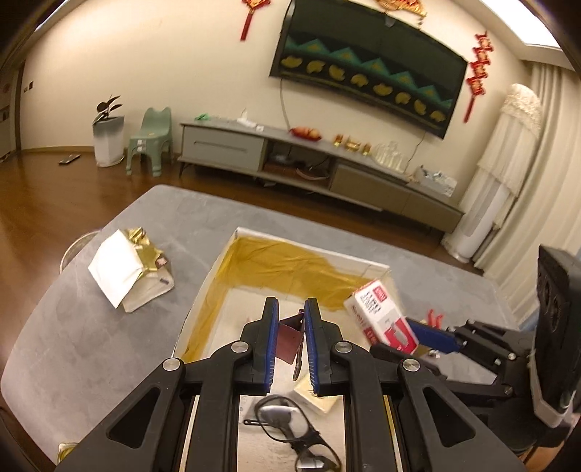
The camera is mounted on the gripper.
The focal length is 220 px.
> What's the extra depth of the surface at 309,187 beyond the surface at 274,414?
The additional distance from the camera to the surface at 309,187, beyond the surface at 274,414, is 1.29 m.
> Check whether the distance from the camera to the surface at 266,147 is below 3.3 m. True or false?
True.
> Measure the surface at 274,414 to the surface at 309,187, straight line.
The surface at 309,187 lies at a distance from the surface at 274,414 of about 1.43 m.
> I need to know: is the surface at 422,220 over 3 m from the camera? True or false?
False.
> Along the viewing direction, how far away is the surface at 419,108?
Seen from the camera, the surface at 419,108 lies at a depth of 1.22 m.
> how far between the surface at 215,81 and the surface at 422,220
The Euclidean distance from the surface at 215,81 to the surface at 422,220 measures 1.96 m.
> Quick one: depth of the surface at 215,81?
As far as I can tell, the surface at 215,81 is 1.31 m from the camera.
